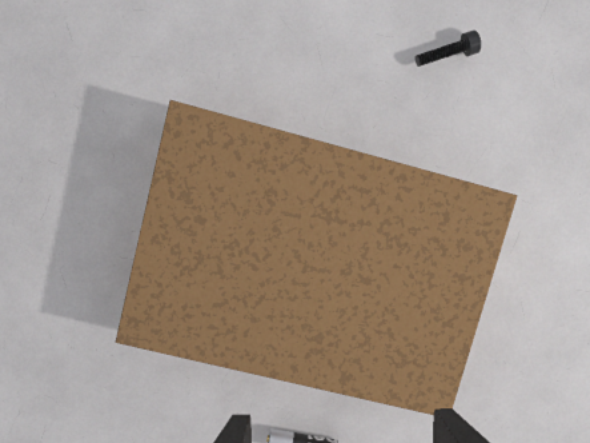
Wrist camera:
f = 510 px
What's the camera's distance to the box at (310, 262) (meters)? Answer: 0.312 meters
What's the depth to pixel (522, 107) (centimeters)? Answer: 35.2 centimeters
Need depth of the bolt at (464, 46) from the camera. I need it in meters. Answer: 0.337 meters
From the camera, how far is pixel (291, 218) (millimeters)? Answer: 309 millimeters
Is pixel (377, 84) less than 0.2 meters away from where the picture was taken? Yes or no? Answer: no
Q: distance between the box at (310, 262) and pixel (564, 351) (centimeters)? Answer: 21.0 centimeters
